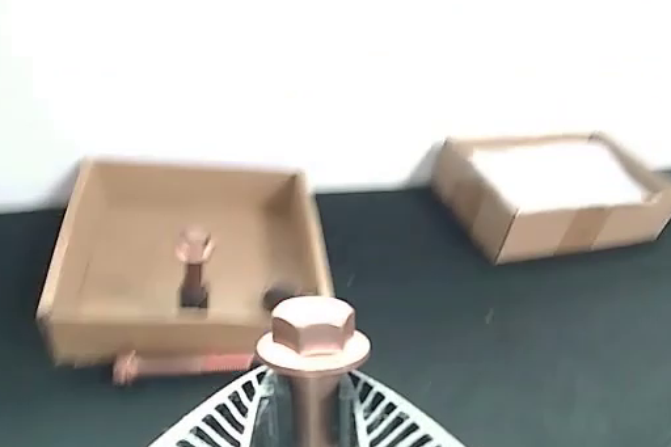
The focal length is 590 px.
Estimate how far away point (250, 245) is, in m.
0.567
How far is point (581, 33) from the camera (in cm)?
64.5
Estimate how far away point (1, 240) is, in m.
0.541
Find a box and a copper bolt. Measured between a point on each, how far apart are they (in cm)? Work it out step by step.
Box: pixel (110, 294), depth ≈ 48.1 cm
Copper bolt: pixel (313, 345), depth ≈ 12.3 cm
Offset in the image plane ≈ 19.6 cm
Depth offset = 48.1 - 12.3 = 35.8 cm
Distance = √(offset in the image plane² + depth offset²) = √(19.6² + 35.8²) = 40.8 cm
